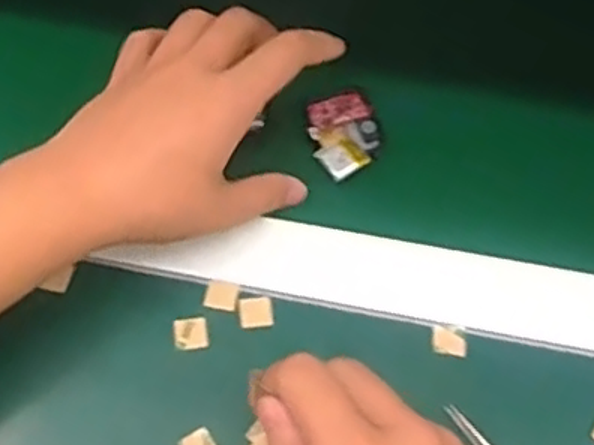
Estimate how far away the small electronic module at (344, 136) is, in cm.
45.1
